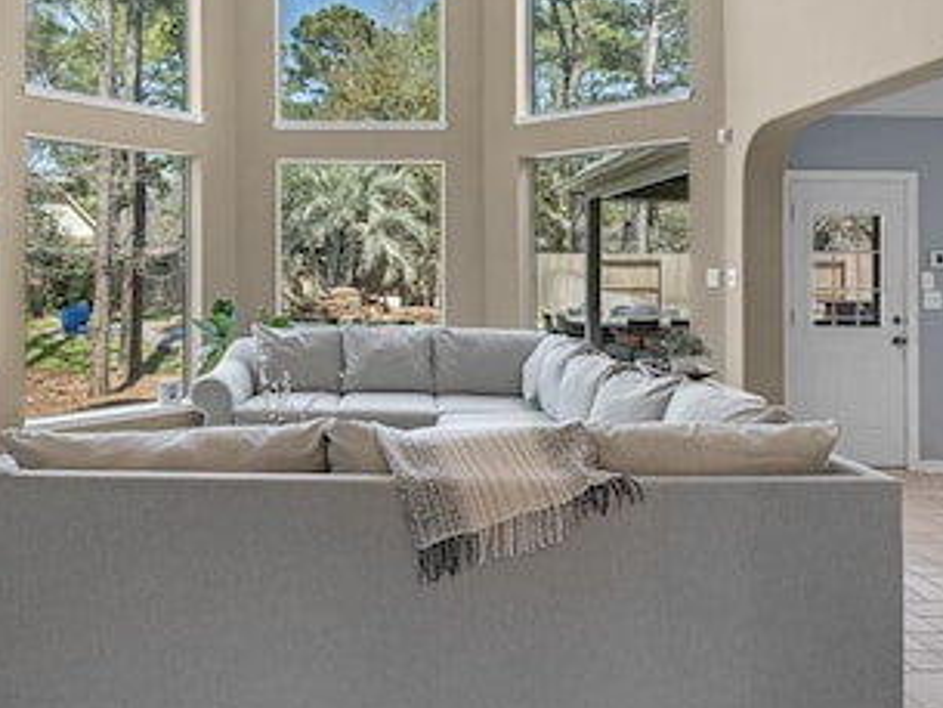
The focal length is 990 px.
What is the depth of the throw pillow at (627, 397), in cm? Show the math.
Edge pixels: (587, 421), (678, 380)
Actual size ≈ 37.4 cm
Size in pixels = √((678 - 587)² + (421 - 380)²) = 100 px
Distance from the camera = focal length × actual size / size in pixels = 990 × 37.4 / 100 = 370.3 cm
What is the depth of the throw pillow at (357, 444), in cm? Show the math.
Edge pixels: (325, 447), (383, 447)
Actual size ≈ 14.6 cm
Size in pixels = 383 - 325 = 58 px
Distance from the camera = focal length × actual size / size in pixels = 990 × 14.6 / 58 = 249.2 cm
